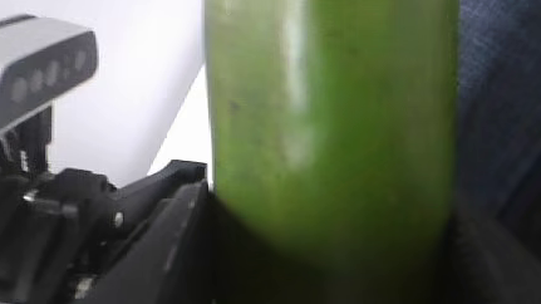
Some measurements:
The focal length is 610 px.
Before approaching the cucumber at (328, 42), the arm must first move 0 in right and 2 in up.
